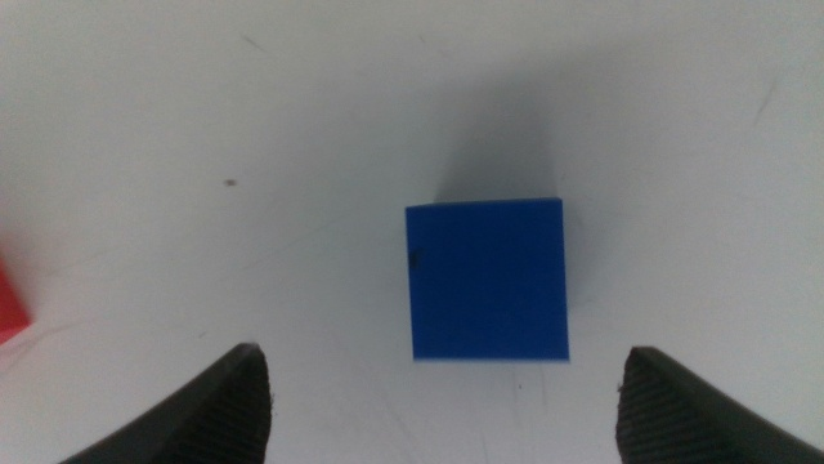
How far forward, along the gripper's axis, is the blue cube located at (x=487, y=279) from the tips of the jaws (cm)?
6.5cm or so.
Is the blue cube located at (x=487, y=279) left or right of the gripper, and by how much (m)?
Roughly 0.018m right.
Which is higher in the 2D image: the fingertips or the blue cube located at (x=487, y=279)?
The blue cube located at (x=487, y=279) is higher in the 2D image.
